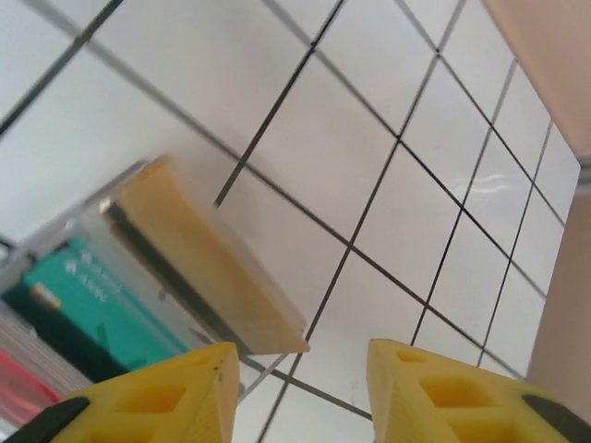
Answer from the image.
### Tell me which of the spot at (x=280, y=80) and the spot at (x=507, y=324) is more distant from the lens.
the spot at (x=507, y=324)

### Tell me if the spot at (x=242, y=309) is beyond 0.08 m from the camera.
yes

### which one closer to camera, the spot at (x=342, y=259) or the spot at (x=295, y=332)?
the spot at (x=295, y=332)

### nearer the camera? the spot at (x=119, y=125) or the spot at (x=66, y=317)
the spot at (x=66, y=317)

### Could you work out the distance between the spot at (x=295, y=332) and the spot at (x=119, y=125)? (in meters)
0.136 m

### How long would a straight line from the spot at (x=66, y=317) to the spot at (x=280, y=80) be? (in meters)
0.182 m

